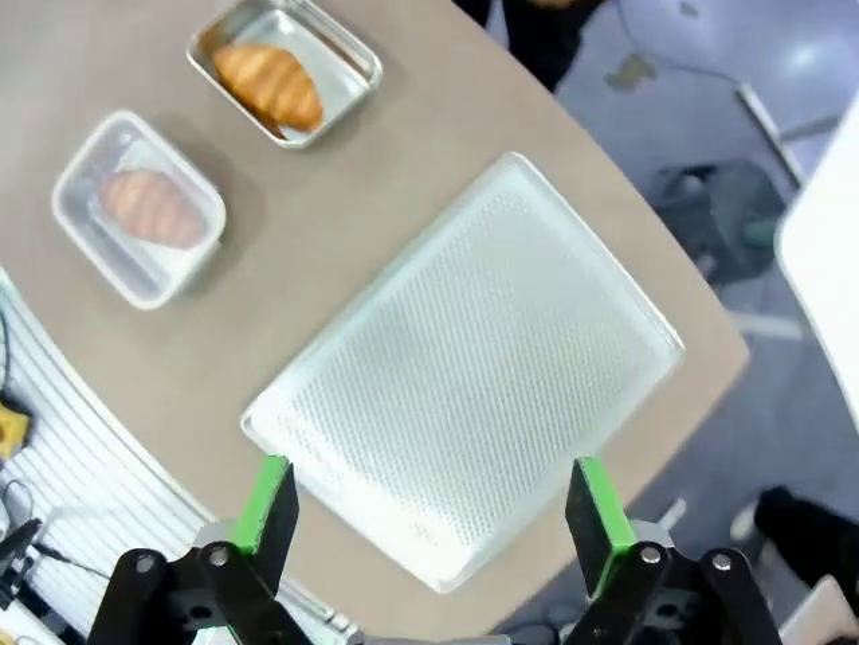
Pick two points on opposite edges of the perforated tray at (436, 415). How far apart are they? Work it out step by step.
Actual size ≈ 40.7 cm
Opposite edges: (339, 513), (605, 247)
Size in the image = √((605 − 339)² + (513 − 247)²) = 376 px
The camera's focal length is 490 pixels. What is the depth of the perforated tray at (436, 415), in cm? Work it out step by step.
Distance from the camera = focal length × actual size / size in the image = 490 × 40.7 / 376 = 53.0 cm
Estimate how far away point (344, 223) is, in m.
0.473
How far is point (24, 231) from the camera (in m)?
0.428
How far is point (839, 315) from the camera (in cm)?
56.6
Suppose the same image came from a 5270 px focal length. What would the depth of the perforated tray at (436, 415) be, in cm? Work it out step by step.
Distance from the camera = focal length × actual size / size in the image = 5270 × 40.7 / 376 = 570.4 cm
